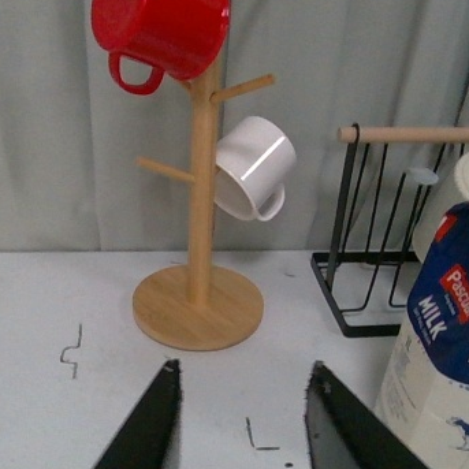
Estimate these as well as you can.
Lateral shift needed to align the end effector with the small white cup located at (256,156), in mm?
53 millimeters to the right
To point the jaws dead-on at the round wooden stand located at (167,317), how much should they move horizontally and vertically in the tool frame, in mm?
24 millimeters to the left and 235 millimeters down
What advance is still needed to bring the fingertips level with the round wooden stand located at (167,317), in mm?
326 millimeters
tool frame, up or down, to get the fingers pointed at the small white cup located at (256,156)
down
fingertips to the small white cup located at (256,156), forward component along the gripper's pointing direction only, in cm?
36.4 centimeters
